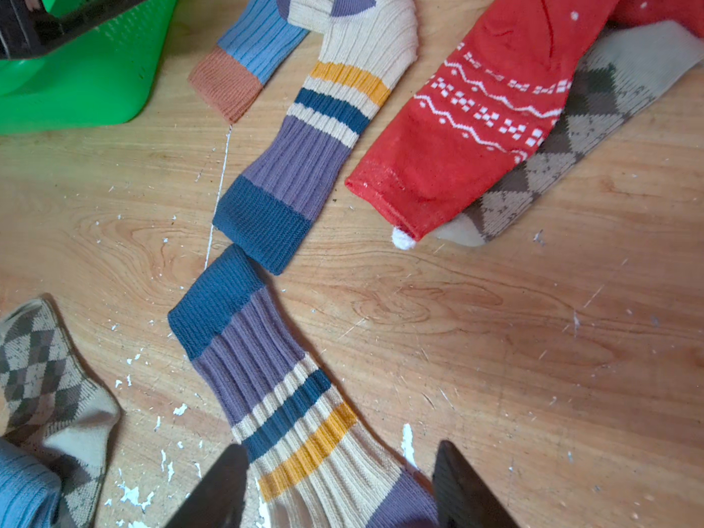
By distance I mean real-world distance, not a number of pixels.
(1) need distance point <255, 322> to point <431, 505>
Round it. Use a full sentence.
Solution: The real-world distance between point <255, 322> and point <431, 505> is approximately 14 cm.
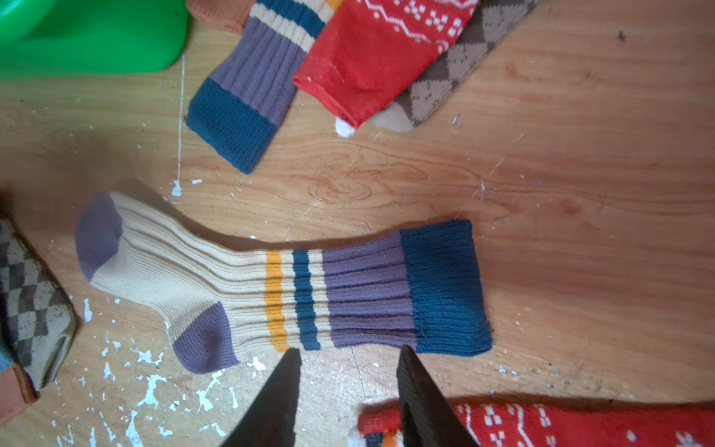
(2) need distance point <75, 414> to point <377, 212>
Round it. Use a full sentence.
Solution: The real-world distance between point <75, 414> and point <377, 212> is approximately 32 cm.
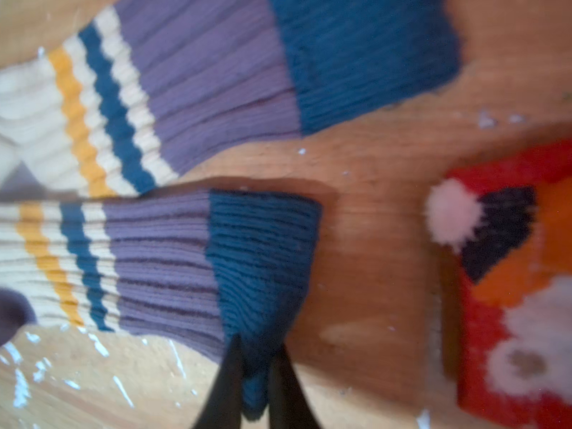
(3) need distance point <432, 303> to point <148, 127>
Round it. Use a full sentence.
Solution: The real-world distance between point <432, 303> and point <148, 127> is approximately 12 cm.
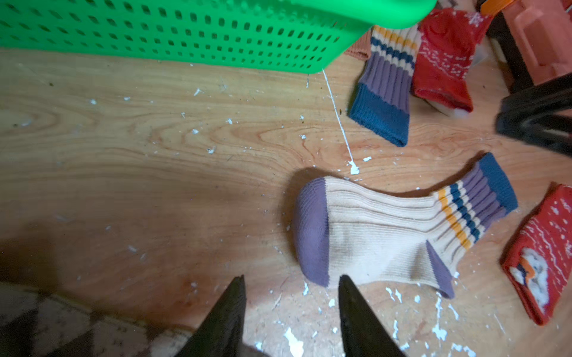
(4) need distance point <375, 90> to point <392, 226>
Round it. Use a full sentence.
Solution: The real-world distance between point <375, 90> and point <392, 226> is approximately 13 cm.
